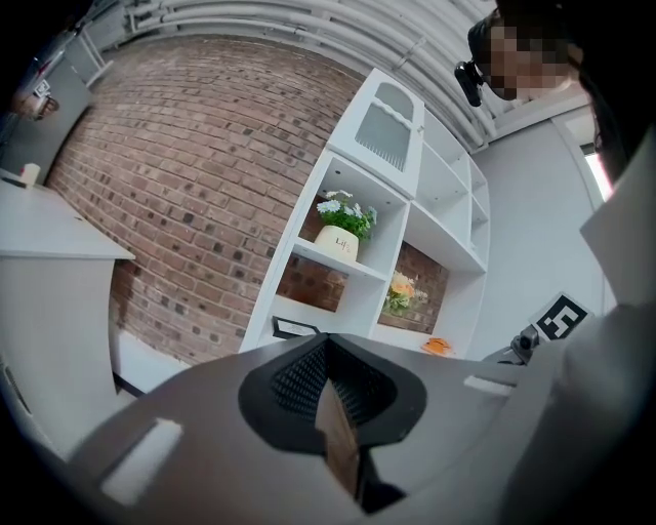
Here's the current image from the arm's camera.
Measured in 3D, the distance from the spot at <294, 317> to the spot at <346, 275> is 30.4 centimetres.
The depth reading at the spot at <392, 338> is 66.3 centimetres.
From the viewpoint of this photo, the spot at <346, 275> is 70.1 centimetres away.
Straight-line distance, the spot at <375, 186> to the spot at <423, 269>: 71.8 centimetres.
